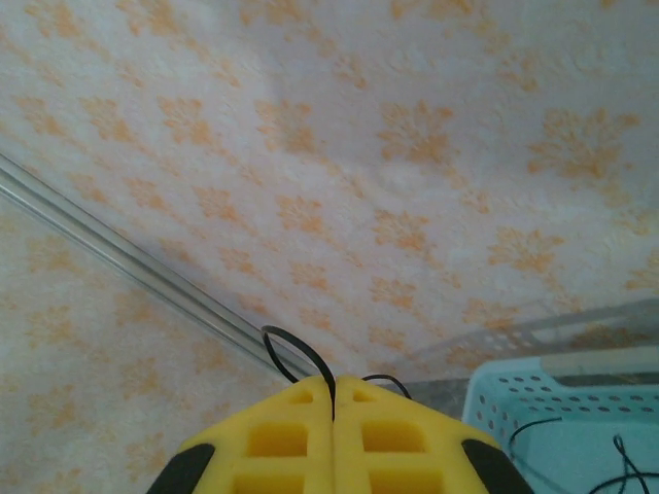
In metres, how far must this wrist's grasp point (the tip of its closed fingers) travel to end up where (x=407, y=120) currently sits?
0.203

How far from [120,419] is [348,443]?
53.6 cm

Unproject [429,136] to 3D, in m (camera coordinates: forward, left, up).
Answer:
(0.257, -0.062, 0.069)

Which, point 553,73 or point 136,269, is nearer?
point 553,73

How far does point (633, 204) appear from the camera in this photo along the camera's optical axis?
240mm

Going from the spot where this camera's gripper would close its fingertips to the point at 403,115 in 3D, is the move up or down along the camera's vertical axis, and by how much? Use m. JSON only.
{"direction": "up", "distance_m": 0.116}

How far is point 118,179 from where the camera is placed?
435 mm

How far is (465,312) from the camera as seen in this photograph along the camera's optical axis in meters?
0.383

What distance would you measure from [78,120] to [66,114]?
13mm

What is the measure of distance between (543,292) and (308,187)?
0.689 ft

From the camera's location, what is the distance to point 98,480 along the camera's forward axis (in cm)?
46.1

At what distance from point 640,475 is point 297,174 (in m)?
0.340

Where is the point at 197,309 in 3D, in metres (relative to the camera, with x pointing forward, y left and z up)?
(0.566, 0.192, -0.092)

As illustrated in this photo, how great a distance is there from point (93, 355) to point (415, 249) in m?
0.421

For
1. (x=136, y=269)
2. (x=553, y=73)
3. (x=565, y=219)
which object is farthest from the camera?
(x=136, y=269)

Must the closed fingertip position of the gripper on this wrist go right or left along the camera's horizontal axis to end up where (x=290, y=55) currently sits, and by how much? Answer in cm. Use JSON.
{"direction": "left", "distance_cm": 2.7}

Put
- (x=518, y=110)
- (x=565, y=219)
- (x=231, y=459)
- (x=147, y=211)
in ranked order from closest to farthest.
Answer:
(x=231, y=459) < (x=518, y=110) < (x=565, y=219) < (x=147, y=211)

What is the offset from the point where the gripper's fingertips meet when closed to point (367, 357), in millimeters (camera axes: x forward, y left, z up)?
(447, -45, -118)

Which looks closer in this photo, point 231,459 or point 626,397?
point 231,459

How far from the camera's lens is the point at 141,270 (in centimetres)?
54.2

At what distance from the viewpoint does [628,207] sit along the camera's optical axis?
0.243m

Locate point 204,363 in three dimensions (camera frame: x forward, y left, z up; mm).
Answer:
(571, 184, -171)

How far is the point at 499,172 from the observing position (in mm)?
258

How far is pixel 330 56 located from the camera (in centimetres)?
24.2

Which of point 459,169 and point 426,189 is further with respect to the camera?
point 426,189

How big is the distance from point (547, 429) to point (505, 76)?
1.017 ft

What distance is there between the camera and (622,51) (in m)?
0.186
